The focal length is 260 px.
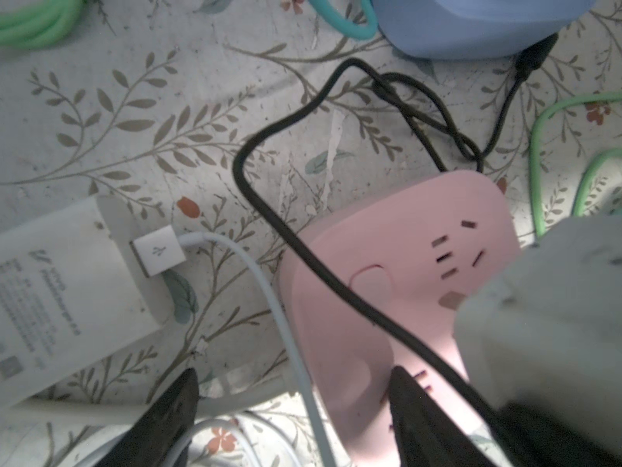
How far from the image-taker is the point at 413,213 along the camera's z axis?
9.8 cm

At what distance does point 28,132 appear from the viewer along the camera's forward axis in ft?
0.283

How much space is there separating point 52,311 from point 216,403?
2.81 inches

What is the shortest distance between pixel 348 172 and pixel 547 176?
121 millimetres

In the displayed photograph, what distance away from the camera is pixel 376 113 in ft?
0.412

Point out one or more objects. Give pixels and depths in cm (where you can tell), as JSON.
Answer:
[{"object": "white charger", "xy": [32, 299], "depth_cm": 6.9}, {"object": "pink socket", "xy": [394, 250], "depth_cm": 9.7}, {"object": "black cable", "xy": [318, 266]}, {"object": "white USB cable", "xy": [266, 290]}]

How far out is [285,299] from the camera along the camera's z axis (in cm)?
9.3

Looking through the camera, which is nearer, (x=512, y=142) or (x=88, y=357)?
(x=88, y=357)

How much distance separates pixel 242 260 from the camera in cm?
11.1

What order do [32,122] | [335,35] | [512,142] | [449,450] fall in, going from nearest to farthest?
[449,450]
[32,122]
[335,35]
[512,142]

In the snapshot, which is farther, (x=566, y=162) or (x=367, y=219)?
(x=566, y=162)

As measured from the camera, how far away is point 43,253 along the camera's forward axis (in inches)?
2.75

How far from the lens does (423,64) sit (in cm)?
13.1

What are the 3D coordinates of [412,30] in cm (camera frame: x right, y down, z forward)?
(4.1, -7.8, 11.1)

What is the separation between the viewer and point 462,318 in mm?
64

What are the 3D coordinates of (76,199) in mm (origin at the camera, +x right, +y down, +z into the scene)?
(-88, -12, 92)

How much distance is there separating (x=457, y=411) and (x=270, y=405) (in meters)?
0.078

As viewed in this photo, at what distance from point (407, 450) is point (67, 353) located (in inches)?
4.21
